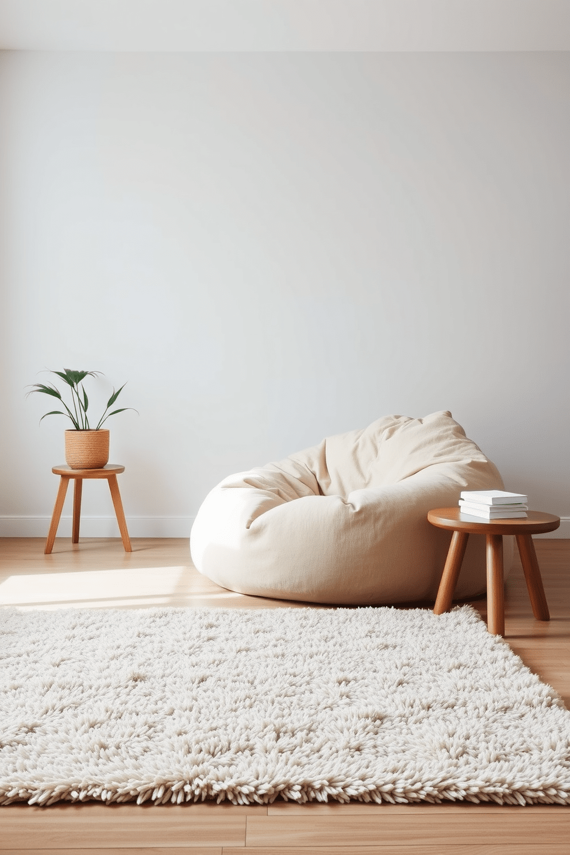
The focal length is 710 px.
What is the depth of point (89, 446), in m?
3.41
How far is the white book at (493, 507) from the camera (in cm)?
223.4
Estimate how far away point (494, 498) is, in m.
2.24
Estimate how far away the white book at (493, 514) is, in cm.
223.2
